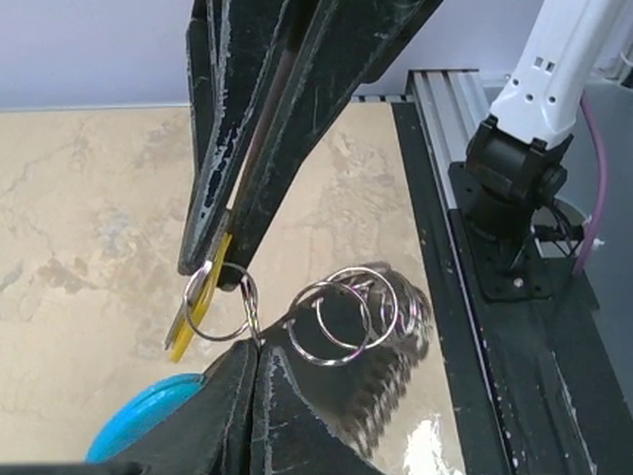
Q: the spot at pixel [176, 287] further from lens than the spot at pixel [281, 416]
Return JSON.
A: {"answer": true}
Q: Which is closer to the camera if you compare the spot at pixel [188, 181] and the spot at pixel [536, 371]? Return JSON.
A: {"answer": "spot at pixel [536, 371]"}
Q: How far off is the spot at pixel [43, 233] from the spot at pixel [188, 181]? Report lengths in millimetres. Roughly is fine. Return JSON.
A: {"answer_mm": 177}
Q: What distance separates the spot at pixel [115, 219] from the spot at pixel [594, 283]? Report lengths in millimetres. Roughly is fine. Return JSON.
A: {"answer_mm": 524}
